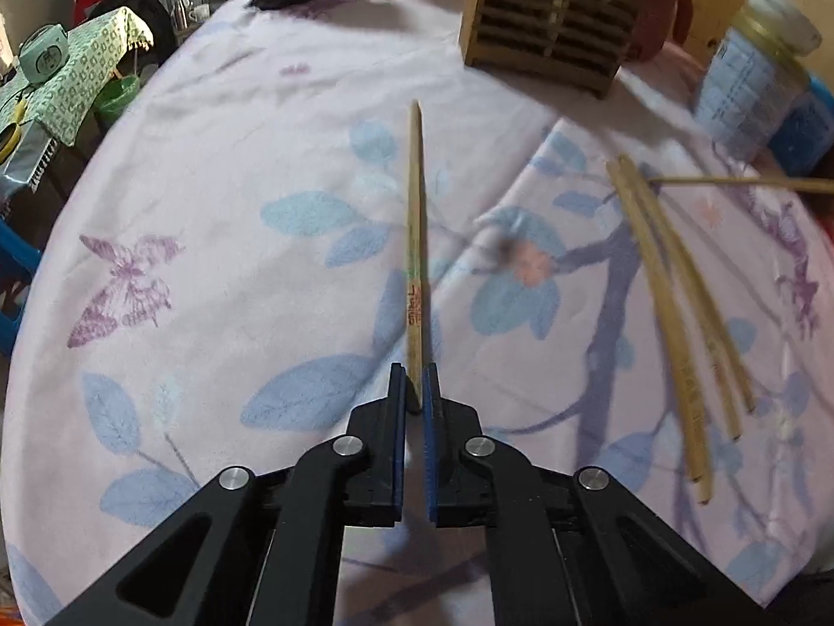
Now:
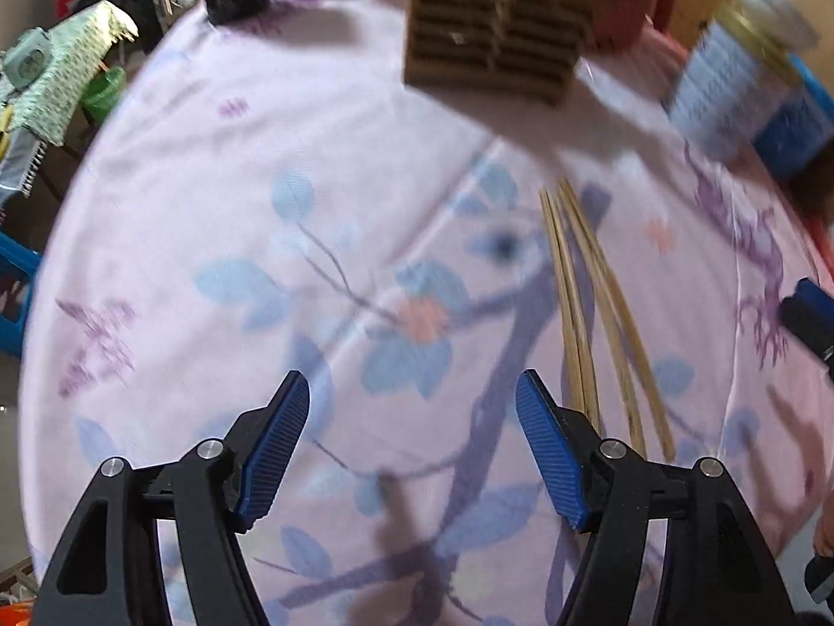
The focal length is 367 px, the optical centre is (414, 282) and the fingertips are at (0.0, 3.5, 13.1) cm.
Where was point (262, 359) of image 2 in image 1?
[353, 296]
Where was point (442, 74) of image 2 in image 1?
[502, 58]
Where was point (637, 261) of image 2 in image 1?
[695, 232]
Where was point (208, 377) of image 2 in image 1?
[279, 319]
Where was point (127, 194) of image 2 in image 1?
[175, 135]
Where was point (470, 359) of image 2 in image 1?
[576, 303]
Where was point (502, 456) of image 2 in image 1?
[618, 404]
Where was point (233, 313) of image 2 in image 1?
[314, 246]
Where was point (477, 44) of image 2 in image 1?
[536, 31]
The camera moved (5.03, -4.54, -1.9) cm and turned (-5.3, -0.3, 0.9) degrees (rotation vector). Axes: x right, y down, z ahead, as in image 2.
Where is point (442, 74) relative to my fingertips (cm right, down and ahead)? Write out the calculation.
Match in image 1: (502, 58)
Lens distortion: too large to triangulate
Depth by eye: about 26.0 cm
Right of the camera: about 2.3 cm
Down from the camera: about -16.7 cm
Offset = (right, down, depth) - fingertips = (2.3, -16.7, 26.0) - (0.0, 3.5, 13.1) = (2.3, -20.2, 12.9) cm
Is that point where the fingertips would close? no
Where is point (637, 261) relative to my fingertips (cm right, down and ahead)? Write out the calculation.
Match in image 1: (695, 232)
Lens distortion: too large to triangulate
Depth by eye: about 22.2 cm
Right of the camera: about 15.7 cm
Down from the camera: about -1.5 cm
Offset = (right, down, depth) - fingertips = (15.7, -1.5, 22.2) - (0.0, 3.5, 13.1) = (15.7, -5.0, 9.1) cm
Is that point where the fingertips would close? no
